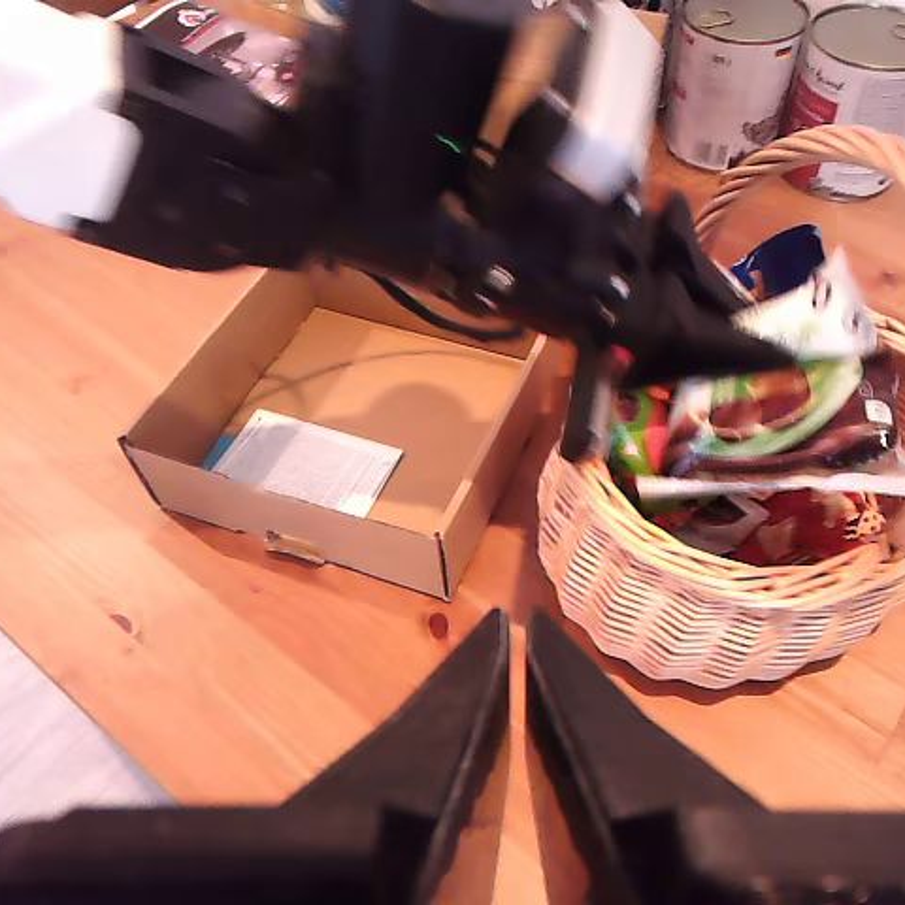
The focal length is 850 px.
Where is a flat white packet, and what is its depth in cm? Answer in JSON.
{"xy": [304, 462], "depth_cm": 54.7}
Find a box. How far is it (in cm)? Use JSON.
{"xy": [208, 378], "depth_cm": 53.6}
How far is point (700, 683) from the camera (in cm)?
43.3
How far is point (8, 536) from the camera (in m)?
0.517
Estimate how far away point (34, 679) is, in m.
0.461
